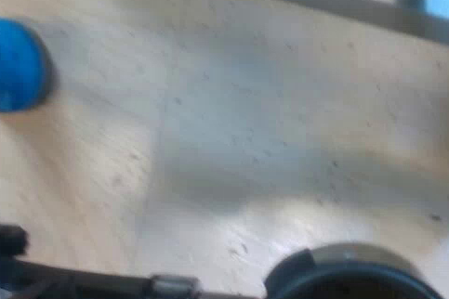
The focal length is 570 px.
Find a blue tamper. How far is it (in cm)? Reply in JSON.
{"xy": [10, 65], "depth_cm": 29.1}
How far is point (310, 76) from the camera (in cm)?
27.1
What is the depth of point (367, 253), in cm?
27.4
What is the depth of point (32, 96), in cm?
30.4
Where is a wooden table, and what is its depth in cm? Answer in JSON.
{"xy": [283, 134], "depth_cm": 27.8}
